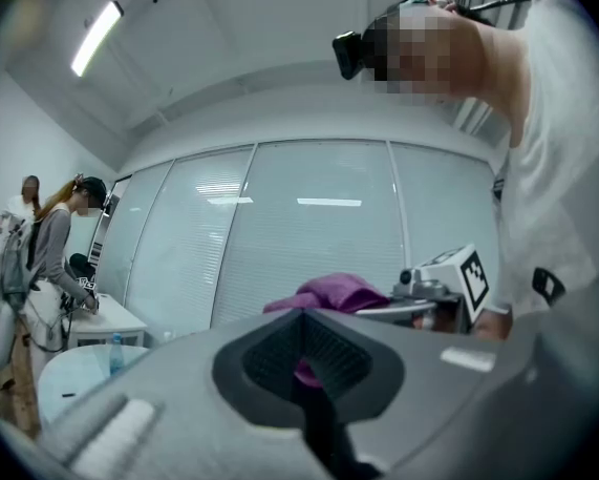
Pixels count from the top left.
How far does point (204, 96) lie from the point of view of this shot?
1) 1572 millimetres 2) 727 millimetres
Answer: 1
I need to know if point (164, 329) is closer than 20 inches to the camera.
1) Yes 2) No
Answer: 2
